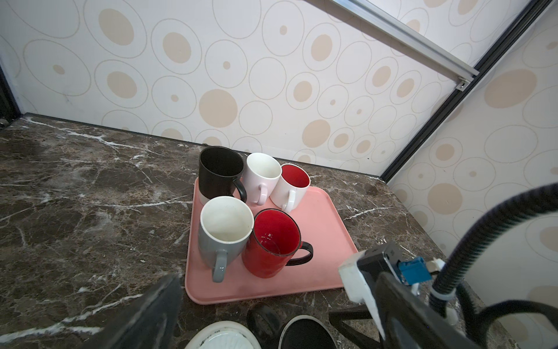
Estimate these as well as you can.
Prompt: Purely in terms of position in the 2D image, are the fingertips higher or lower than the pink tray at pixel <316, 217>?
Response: lower

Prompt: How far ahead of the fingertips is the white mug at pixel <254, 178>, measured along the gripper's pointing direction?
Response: about 0.289 m

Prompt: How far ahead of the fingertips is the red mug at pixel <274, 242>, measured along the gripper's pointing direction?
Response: about 0.231 m

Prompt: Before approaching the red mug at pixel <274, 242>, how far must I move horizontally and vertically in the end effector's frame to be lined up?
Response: left 0.005 m, then down 0.206 m

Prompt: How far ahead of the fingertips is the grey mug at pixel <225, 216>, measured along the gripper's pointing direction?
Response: about 0.198 m

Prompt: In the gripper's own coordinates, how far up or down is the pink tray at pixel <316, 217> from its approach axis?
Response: down 0.243 m

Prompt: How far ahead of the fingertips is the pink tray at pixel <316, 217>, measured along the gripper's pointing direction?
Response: about 0.353 m

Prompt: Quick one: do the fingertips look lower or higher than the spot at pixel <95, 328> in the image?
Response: higher

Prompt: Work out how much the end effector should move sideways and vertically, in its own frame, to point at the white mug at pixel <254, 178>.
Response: left 0.044 m, then down 0.099 m

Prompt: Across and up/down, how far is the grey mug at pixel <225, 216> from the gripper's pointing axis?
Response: left 0.085 m, then down 0.117 m

